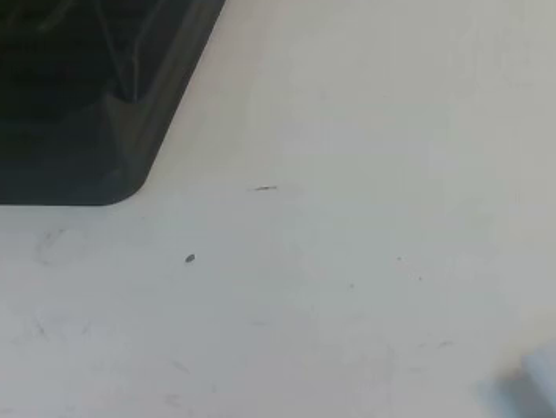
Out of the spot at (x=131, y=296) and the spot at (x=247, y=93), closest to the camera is the spot at (x=131, y=296).
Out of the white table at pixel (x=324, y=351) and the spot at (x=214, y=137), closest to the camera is the white table at pixel (x=324, y=351).
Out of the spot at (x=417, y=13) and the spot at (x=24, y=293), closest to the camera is the spot at (x=24, y=293).
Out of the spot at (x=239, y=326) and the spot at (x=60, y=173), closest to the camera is the spot at (x=239, y=326).
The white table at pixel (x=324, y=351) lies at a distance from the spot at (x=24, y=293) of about 115 millimeters.
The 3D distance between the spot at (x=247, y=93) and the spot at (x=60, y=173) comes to 99 millimeters.
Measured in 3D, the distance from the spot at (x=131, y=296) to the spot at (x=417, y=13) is 218 millimeters.
